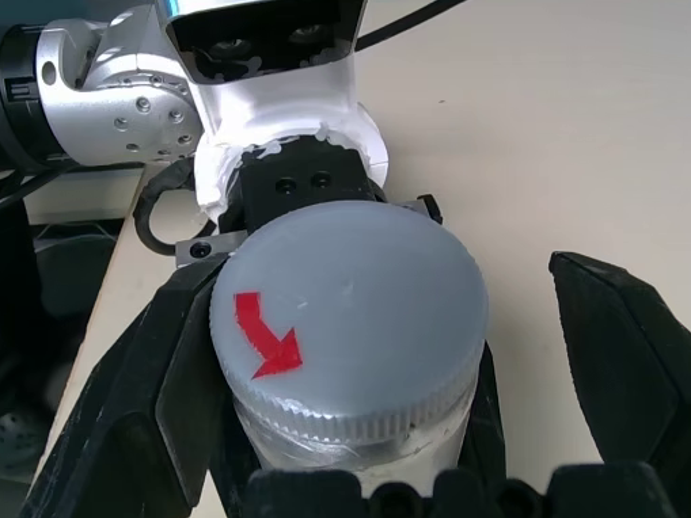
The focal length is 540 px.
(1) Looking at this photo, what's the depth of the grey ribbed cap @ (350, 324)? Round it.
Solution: 9 cm.
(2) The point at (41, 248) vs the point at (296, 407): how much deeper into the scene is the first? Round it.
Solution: About 100 cm further away.
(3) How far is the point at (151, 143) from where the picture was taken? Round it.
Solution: 20 cm or so.
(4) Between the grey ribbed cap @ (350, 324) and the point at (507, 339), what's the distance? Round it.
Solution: About 20 cm, straight-line.
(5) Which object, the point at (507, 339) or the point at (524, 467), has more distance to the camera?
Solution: The point at (507, 339) is further away.
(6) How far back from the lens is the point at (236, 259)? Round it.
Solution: It's 10 cm away.
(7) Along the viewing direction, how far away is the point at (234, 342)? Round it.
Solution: Its depth is about 9 cm.
